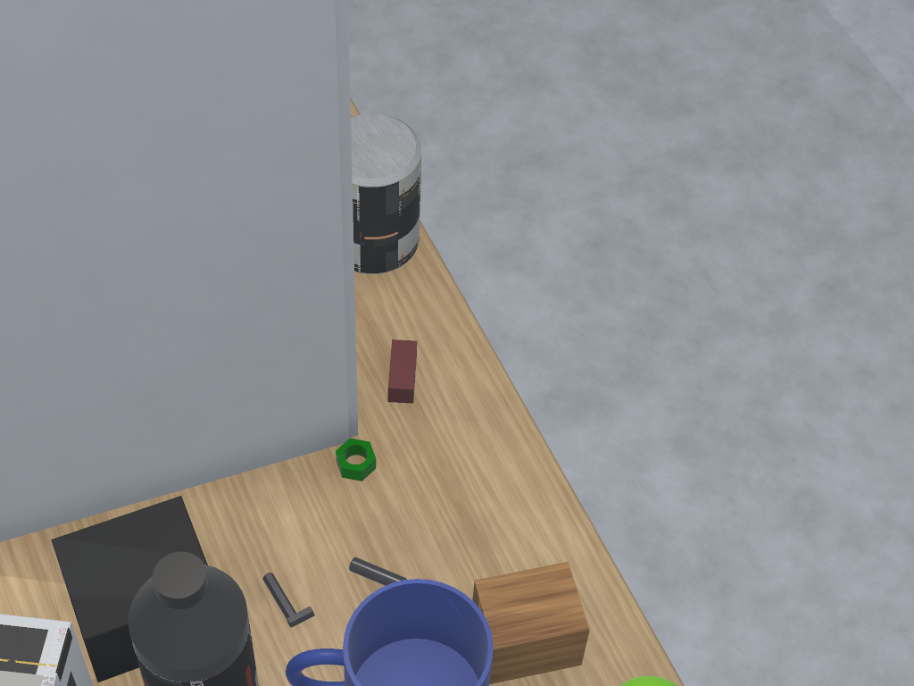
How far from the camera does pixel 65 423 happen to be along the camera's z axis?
1023mm

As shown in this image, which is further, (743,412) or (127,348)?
(743,412)

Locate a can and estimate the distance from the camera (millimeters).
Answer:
(385, 192), 1174 millimeters

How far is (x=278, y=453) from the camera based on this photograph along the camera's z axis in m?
1.139

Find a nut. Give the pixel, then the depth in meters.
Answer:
(355, 469), 1.131 meters

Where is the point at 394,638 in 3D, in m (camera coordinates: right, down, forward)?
(-0.042, 0.195, 1.058)

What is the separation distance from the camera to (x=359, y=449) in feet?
3.765

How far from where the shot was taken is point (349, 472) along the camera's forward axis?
113.5 centimetres

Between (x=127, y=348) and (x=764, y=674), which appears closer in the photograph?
(x=127, y=348)

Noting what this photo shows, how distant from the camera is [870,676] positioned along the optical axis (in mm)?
1719

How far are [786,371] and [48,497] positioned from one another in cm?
111.1

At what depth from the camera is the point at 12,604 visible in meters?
1.074

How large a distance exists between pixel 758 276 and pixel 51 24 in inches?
55.16

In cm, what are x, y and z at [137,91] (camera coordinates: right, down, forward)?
(-16.5, -13.0, 82.5)

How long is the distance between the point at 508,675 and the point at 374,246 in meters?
0.353

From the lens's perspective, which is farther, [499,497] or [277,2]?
[499,497]

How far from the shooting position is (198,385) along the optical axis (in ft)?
3.417

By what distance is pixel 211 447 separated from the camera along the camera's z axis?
3.619ft

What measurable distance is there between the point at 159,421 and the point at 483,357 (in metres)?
0.268
